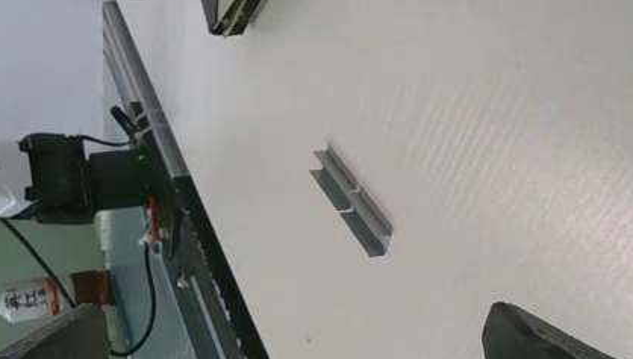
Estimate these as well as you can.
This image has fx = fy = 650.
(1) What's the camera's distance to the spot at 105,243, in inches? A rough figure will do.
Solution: about 43 in
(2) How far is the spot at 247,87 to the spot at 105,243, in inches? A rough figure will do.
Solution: about 29 in
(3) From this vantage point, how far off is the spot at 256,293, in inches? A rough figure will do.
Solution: about 18 in
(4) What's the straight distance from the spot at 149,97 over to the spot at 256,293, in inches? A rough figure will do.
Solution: about 13 in
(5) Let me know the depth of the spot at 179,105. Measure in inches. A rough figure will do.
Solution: about 24 in
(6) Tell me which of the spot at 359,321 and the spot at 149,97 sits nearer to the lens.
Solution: the spot at 359,321
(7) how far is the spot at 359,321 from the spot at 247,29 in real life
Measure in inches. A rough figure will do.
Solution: about 8 in
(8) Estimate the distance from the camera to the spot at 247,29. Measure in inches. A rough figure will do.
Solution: about 17 in
